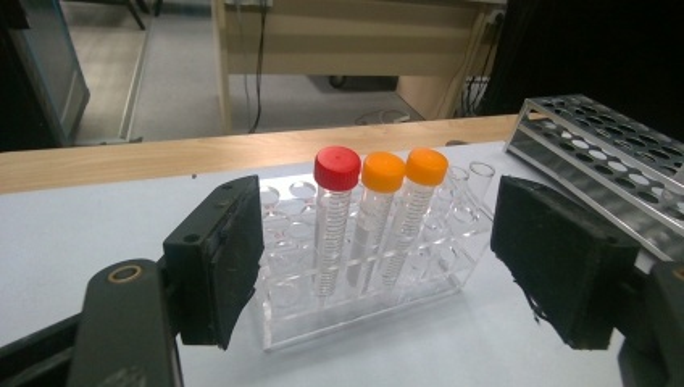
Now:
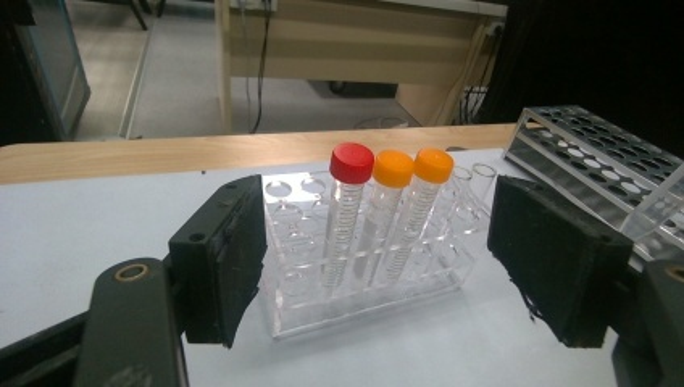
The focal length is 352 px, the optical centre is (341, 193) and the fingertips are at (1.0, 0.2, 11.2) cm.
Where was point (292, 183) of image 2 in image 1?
[280, 187]
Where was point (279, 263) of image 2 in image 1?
[267, 275]
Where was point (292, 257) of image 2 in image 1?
[281, 267]
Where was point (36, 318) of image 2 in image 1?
[28, 323]
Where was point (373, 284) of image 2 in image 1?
[368, 291]
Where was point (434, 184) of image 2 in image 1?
[428, 187]
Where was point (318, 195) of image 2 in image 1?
[308, 200]
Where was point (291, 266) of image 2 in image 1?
[279, 278]
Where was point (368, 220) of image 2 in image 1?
[359, 226]
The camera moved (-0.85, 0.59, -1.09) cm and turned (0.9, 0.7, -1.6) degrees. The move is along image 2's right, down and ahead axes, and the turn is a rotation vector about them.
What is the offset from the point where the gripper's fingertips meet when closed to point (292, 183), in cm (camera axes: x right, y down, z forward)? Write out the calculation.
Match in image 1: (280, 187)
Lens distortion: small
With the camera's turn undone = (280, 187) rotated by (-0.9, -0.7, 1.6) degrees = (276, 191)
Parallax in x = 276 - 292 = -16 px
Pixels from centre = 276 - 341 = -65 px
Depth = (focal length * move right - pixels from centre * move ahead) / parallax = (352 * (-0.85) - (-65) * (-1.09)) / (-16) = (-299.2 - 70.85) / (-16) = -370.05 / (-16) = 23.1 cm
Right of the camera = (x - centre x) * depth / focal length = (292 - 341) * 23.1 / 352 = -3.2 cm
Down from the camera = (y - centre y) * depth / focal length = (183 - 193) * 23.1 / 352 = -0.7 cm
Offset = (right, down, depth) - fingertips = (-3.2, -0.7, 23.1) - (1.0, 0.2, 11.2) = (-4.2, -0.9, 11.9) cm
Would closing now pinch that exact spot? no
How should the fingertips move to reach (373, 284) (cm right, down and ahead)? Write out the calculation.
Match in image 1: (368, 291)
Lens distortion: small
With the camera's turn undone = (368, 291) rotated by (-0.9, -0.7, 1.6) degrees = (361, 298)
Parallax in y = 298 - 284 = 14 px
Pixels from centre = 298 - 193 = 105 px
Depth = (focal length * move down - pixels from centre * move ahead) / parallax = (352 * 0.59 - 105 * (-1.09)) / 14 = (207.68 - (-114.45)) / 14 = 322.13 / 14 = 23.0 cm
Right of the camera = (x - centre x) * depth / focal length = (373 - 341) * 23.0 / 352 = 2.1 cm
Down from the camera = (y - centre y) * depth / focal length = (284 - 193) * 23.0 / 352 = 5.9 cm
Offset = (right, down, depth) - fingertips = (2.1, 5.9, 23.0) - (1.0, 0.2, 11.2) = (1.1, 5.7, 11.8) cm
Would closing now pinch that exact spot? no
